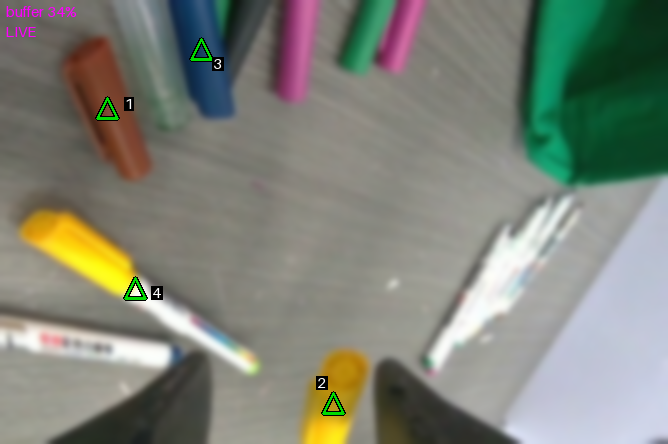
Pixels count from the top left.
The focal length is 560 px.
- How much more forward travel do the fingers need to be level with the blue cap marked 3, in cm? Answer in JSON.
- {"estimate_cm": 7.3}
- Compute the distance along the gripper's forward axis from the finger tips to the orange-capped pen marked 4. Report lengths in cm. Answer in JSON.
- {"estimate_cm": 4.8}
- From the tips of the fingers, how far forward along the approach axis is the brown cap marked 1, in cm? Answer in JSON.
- {"estimate_cm": 5.8}
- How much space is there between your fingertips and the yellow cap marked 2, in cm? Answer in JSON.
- {"estimate_cm": 1.6}
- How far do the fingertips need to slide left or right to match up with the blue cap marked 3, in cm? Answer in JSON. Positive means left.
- {"left_cm": 2.6}
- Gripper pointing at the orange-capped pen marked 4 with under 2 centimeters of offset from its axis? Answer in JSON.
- {"estimate": false}
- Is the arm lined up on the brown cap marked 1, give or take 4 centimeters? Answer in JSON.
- {"estimate": false}
